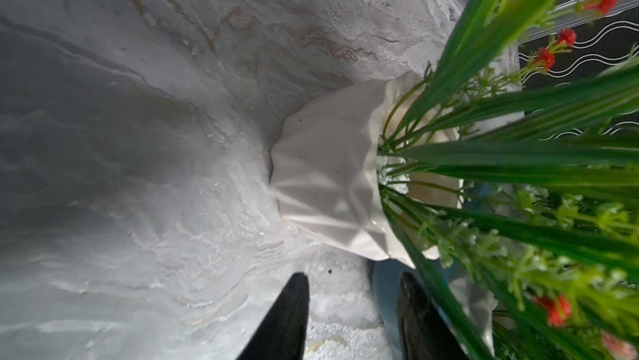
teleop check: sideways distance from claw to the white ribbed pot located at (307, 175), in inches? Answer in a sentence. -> Measured left/right from the fingertips, the white ribbed pot located at (307, 175) sits 0.9 in to the left.
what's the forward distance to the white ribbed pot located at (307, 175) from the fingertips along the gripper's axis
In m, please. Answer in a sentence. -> Moving straight along its axis, the tool tip reaches the level of the white ribbed pot located at (307, 175) after 0.047 m.
